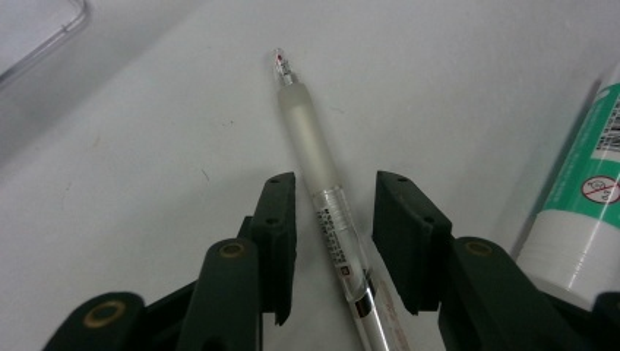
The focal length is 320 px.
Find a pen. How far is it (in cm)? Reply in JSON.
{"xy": [377, 325], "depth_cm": 9.3}
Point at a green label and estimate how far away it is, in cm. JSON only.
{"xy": [584, 193], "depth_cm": 10.6}
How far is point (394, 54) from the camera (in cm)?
13.1
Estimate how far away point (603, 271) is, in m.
0.098
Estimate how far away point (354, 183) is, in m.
0.120
